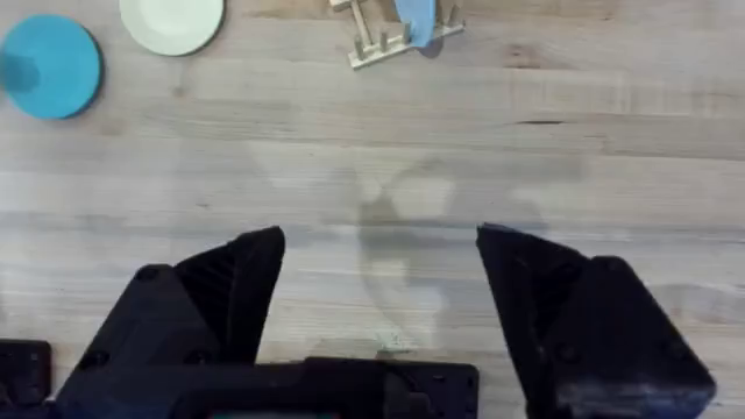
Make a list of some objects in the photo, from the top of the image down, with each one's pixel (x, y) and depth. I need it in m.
white plate: [163, 27]; 0.470 m
wooden rack: [366, 52]; 0.457 m
blue plate: [50, 65]; 0.477 m

